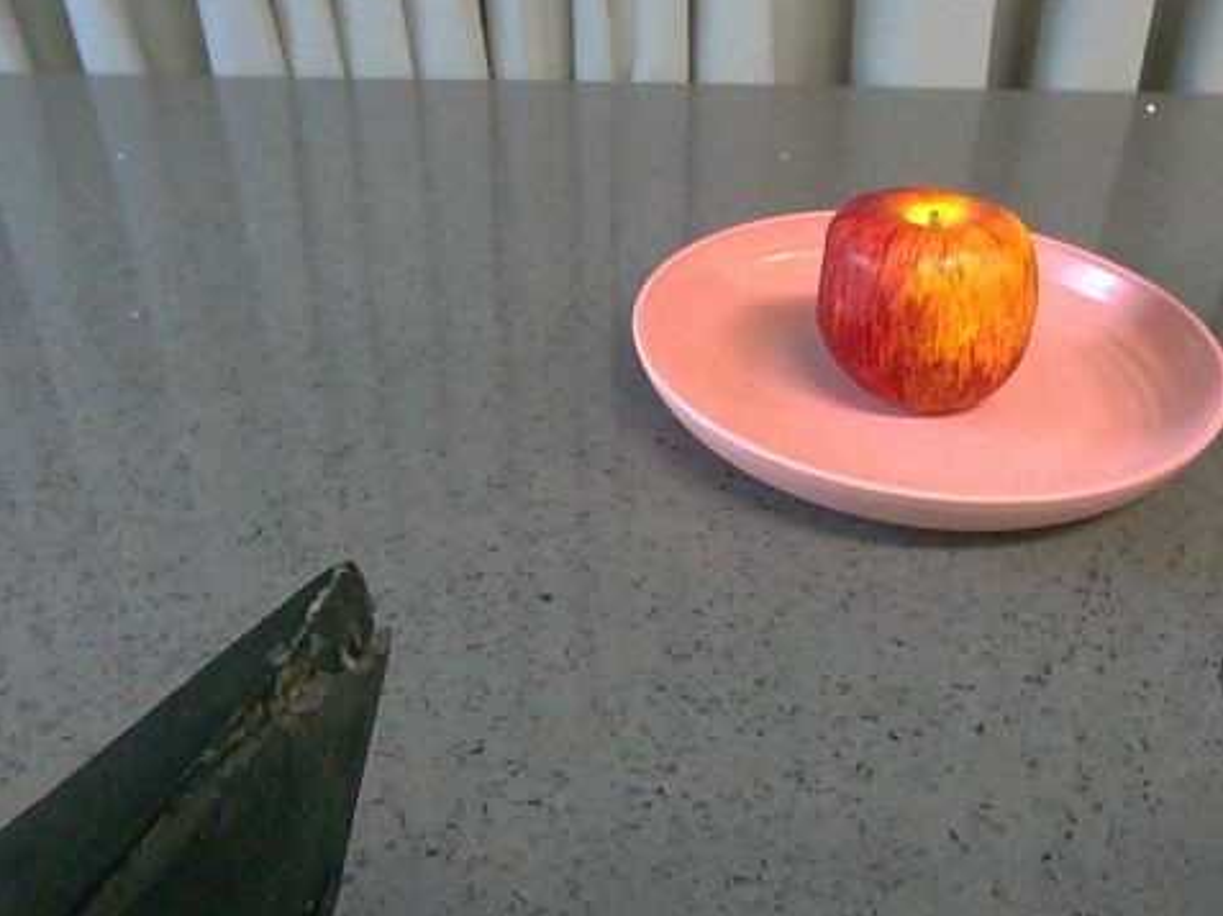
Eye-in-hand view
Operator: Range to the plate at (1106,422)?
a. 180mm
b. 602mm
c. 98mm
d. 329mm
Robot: d.
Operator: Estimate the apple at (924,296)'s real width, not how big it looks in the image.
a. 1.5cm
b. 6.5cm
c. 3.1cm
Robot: b.
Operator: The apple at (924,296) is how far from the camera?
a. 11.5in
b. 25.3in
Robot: a.
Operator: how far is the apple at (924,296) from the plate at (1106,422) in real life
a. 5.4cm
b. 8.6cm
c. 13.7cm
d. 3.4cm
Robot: b.
